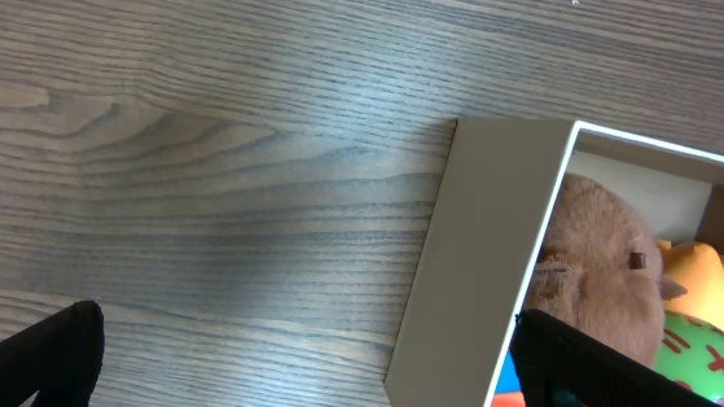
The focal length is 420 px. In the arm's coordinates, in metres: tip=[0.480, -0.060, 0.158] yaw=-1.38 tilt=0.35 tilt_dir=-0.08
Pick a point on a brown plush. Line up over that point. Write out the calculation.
Brown plush: at (599, 285)
Where the gripper would land: (284, 197)
Error right in the picture ≈ 0.124 m
Error up in the picture ≈ -0.019 m
Picture right, in the arm's axes = (cos(yaw), sin(yaw)) = (cos(-1.38), sin(-1.38)) = (0.190, -0.982)
Picture up, in the arm's axes = (-sin(yaw), cos(yaw)) = (0.982, 0.190)
Move = error right · picture right + error up · picture up = 0.124 · (0.190, -0.982) + (-0.019) · (0.982, 0.190) = (0.005, -0.125) m
Target = tip + move = (0.480, -0.060) + (0.005, -0.125) = (0.485, -0.185) m
Length of the move = √(0.005² + (-0.125)²) = 0.125 m
Lined up to begin with (within 0.02 m)? 0.125 ≥ 0.02, so no
